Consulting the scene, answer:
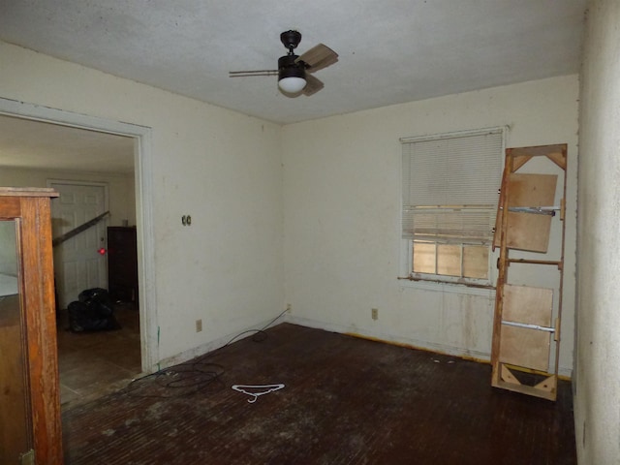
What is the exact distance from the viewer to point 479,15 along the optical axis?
208cm

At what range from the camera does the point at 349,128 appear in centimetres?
414

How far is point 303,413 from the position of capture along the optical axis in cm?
262

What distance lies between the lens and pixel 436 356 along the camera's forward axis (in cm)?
360

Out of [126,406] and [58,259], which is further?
[58,259]

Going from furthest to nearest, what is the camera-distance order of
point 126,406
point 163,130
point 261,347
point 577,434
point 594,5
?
point 261,347, point 163,130, point 126,406, point 577,434, point 594,5

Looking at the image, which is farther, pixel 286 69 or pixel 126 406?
pixel 126 406

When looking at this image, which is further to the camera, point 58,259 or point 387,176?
point 58,259

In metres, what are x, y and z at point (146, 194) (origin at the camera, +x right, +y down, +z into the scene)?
(-1.44, -0.34, 3.22)

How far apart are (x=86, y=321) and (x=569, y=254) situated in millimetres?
5266

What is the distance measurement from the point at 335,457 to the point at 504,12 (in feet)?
9.00

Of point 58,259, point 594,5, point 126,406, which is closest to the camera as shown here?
point 594,5

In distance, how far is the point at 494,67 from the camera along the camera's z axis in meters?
2.85

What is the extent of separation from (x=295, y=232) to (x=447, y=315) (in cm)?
204

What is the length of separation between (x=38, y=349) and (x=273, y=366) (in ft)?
8.04

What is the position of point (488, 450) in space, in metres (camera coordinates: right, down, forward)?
(1.09, 1.33, 2.21)

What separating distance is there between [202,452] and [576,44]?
3.58 m

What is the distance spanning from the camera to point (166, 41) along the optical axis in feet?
7.73

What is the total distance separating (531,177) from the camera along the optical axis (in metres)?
3.02

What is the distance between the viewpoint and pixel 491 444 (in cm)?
227

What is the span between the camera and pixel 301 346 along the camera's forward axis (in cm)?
395

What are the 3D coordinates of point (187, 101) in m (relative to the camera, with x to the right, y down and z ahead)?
(-1.18, -1.27, 3.51)

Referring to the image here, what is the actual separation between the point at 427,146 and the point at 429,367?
2.15 m
